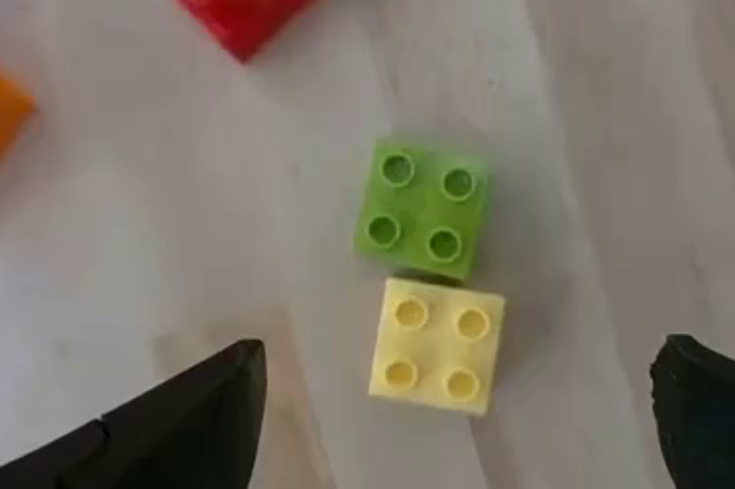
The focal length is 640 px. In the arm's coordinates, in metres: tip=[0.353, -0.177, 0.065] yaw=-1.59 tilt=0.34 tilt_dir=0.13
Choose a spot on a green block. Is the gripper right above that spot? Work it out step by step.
Green block: pixel (425, 197)
Where the gripper would land: (449, 321)
Offset right in the picture: about -0.007 m
Offset up in the picture: about 0.033 m
Picture right, in the arm's axes = (cos(yaw), sin(yaw)) = (cos(-1.59), sin(-1.59)) = (-0.019, -1.000)
Picture up, in the arm's axes = (-sin(yaw), cos(yaw)) = (1.000, -0.019)
Move = offset right * picture right + offset up * picture up = -0.007 * (-0.019, -1.000) + 0.033 * (1.000, -0.019) = (0.033, 0.006) m
Target = tip + move = (0.353, -0.177) + (0.033, 0.006) = (0.386, -0.171) m
Distance to move = sqrt(0.033^2 + 0.006^2) = 0.034 m
Lined up (within 0.02 m)? 0.034 >= 0.02, so no
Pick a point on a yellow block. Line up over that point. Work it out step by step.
Yellow block: pixel (439, 334)
Where the gripper would land: (449, 321)
Offset right in the picture: about -0.003 m
Offset up in the picture: about -0.003 m
Picture right, in the arm's axes = (cos(yaw), sin(yaw)) = (cos(-1.59), sin(-1.59)) = (-0.019, -1.000)
Picture up, in the arm's axes = (-sin(yaw), cos(yaw)) = (1.000, -0.019)
Move = offset right * picture right + offset up * picture up = -0.003 * (-0.019, -1.000) + (-0.003) * (1.000, -0.019) = (-0.003, 0.003) m
Target = tip + move = (0.353, -0.177) + (-0.003, 0.003) = (0.350, -0.174) m
Distance to move = sqrt((-0.003)^2 + 0.003^2) = 0.004 m
Already lined up (within 0.02 m)? 0.004 < 0.02, so yes
